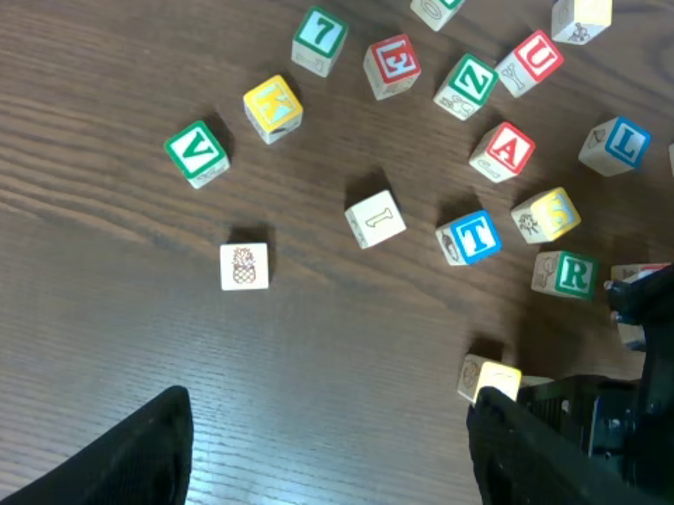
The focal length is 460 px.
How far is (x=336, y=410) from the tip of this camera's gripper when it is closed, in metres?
0.250

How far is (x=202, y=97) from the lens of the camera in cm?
32.9

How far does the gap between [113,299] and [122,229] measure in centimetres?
4.9

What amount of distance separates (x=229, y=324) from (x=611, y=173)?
1.037 feet

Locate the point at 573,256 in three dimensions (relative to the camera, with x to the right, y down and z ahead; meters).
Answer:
(0.170, 0.003, 0.331)

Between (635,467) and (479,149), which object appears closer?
(635,467)

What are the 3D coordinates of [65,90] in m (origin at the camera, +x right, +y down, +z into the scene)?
(-0.192, -0.115, 0.316)

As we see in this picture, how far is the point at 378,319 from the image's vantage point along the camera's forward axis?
33.9 cm

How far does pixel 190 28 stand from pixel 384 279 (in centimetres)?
23.4

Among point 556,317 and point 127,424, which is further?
point 556,317

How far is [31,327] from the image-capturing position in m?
0.304

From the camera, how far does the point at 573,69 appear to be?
1.222ft

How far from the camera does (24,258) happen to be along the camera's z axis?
12.04 inches

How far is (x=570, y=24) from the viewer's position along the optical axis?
348mm

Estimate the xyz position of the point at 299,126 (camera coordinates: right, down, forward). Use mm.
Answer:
(-28, -93, 338)

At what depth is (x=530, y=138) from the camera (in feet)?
1.193

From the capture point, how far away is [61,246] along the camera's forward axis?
1.016ft

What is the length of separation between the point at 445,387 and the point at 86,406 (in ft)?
0.841

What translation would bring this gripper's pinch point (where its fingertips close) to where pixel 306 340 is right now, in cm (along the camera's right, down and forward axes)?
(-1.9, 3.0, 23.5)

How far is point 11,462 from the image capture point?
0.979ft

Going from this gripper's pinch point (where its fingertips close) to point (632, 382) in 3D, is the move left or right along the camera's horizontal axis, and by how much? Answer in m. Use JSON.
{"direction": "right", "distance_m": 0.168}

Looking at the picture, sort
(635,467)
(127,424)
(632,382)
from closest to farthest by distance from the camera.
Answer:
(127,424) → (635,467) → (632,382)

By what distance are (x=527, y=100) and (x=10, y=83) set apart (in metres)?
0.384

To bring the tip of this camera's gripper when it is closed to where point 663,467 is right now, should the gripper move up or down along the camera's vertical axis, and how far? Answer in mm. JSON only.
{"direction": "down", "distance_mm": 69}

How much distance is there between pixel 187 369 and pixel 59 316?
0.310 ft

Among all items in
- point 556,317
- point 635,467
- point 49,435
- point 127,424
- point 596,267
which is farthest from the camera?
point 556,317

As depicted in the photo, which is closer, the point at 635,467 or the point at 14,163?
the point at 635,467
